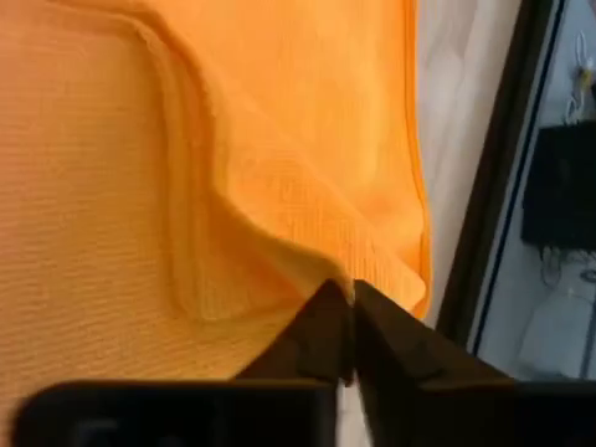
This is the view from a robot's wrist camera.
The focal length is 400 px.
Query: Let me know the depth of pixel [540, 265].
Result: about 2.119 meters
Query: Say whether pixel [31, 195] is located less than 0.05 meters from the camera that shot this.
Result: no
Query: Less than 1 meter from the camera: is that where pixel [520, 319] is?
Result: no
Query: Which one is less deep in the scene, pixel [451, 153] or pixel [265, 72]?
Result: pixel [265, 72]
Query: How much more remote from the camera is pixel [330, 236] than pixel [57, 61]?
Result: about 0.040 meters
